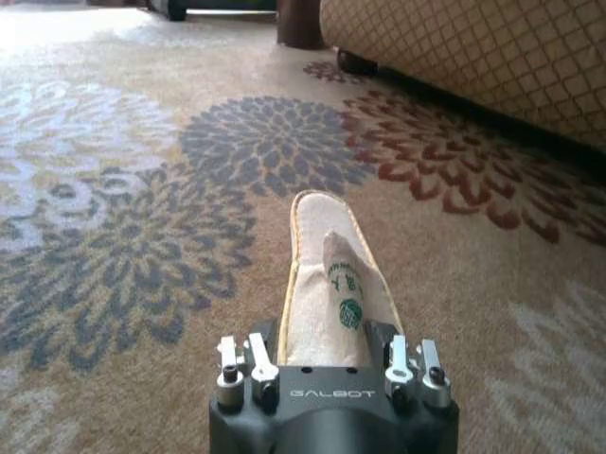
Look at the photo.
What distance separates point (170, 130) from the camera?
0.543 meters
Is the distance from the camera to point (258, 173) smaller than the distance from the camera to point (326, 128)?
yes
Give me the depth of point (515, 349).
0.276 meters
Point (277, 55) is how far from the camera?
1.019 meters
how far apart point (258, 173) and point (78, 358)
0.284 meters
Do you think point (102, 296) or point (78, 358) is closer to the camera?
point (78, 358)
